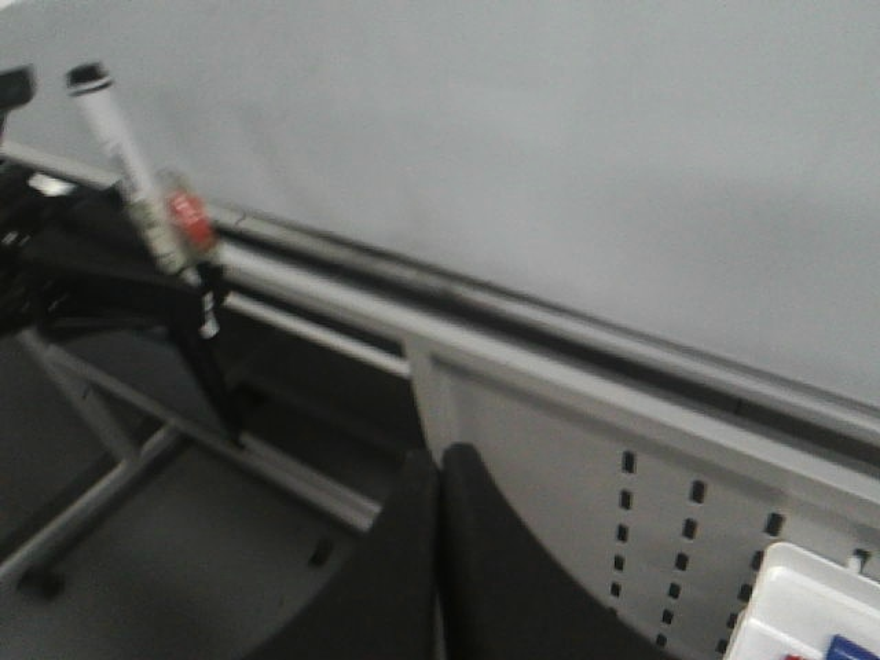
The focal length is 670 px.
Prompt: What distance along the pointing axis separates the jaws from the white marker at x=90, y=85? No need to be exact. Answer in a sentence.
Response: Counting only the direction the gripper points, the white marker at x=90, y=85 is ahead of the jaw tips by 0.17 m.

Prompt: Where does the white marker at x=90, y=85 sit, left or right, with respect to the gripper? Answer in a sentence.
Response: In the photo, the white marker at x=90, y=85 is found to the left of the gripper.

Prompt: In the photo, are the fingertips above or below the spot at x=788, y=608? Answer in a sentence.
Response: The fingertips appear above the spot at x=788, y=608 in the photo.

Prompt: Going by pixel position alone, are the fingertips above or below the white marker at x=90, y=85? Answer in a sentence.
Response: In the image, the fingertips are below the white marker at x=90, y=85.

